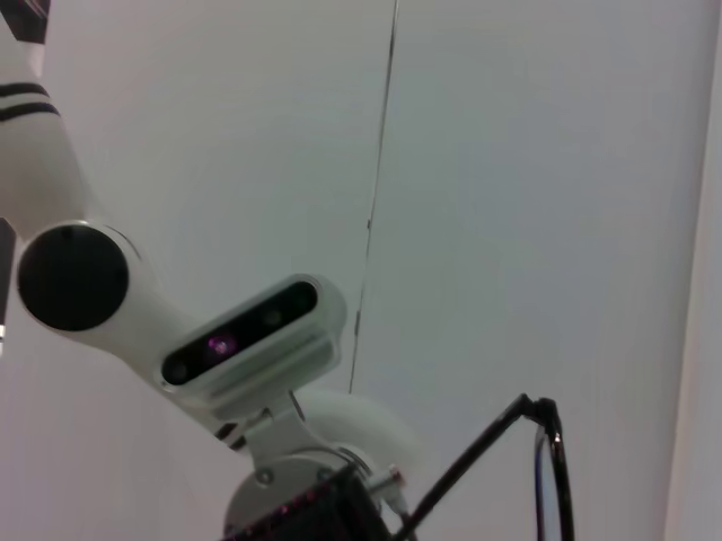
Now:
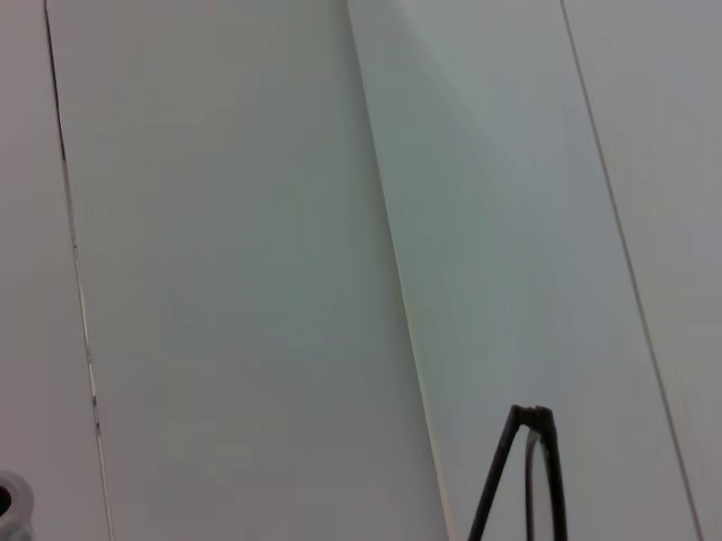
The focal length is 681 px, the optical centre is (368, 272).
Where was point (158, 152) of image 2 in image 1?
[474, 39]
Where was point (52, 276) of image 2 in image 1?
[347, 139]
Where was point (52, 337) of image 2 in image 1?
[333, 195]
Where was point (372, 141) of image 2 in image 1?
[705, 75]
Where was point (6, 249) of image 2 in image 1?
[315, 103]
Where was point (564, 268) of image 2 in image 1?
out of view
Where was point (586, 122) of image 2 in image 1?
out of view
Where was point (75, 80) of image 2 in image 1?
out of view
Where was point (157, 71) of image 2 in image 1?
out of view
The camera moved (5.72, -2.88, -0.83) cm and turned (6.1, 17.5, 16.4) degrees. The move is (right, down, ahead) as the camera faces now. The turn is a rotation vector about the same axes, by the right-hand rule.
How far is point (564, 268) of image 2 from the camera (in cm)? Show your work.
In image 1: out of view, so can't triangulate
Depth by eye: about 57.9 cm
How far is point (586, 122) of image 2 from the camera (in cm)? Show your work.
In image 1: out of view, so can't triangulate
Depth by eye: about 53.6 cm
